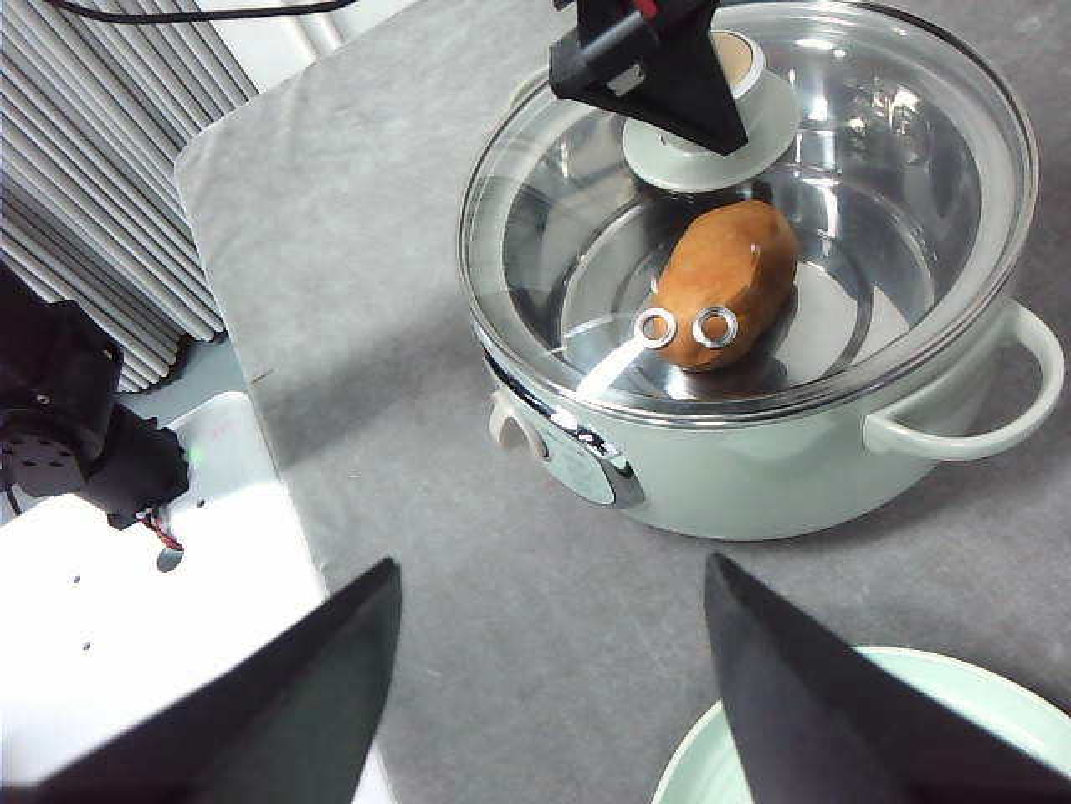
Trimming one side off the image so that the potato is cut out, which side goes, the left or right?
Right.
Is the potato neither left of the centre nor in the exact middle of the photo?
Yes.
